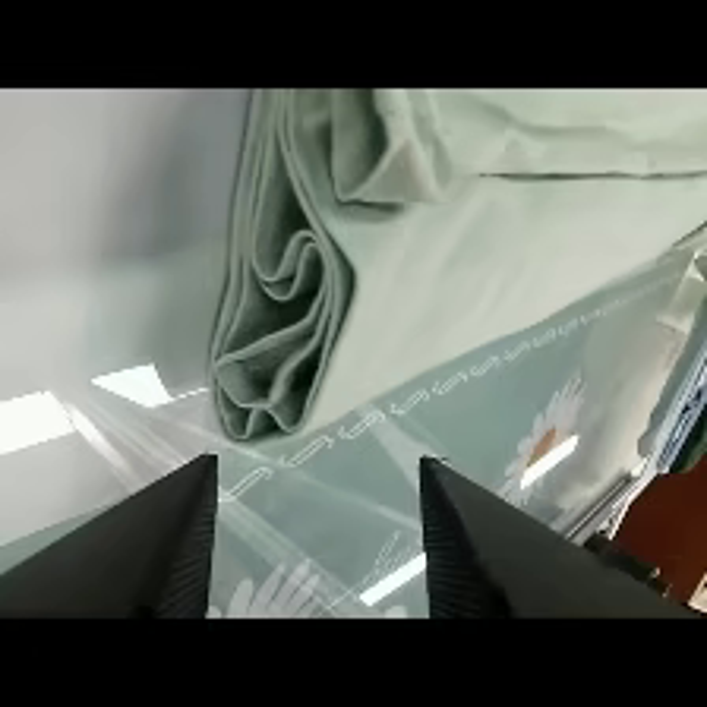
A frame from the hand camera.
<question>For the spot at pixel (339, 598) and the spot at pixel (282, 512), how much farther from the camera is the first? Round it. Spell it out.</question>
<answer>three inches</answer>
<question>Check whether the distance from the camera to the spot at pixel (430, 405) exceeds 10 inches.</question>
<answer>yes</answer>
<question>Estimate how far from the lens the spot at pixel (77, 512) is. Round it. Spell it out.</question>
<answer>eight inches</answer>
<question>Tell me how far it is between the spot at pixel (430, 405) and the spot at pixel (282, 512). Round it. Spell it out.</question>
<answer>four inches</answer>
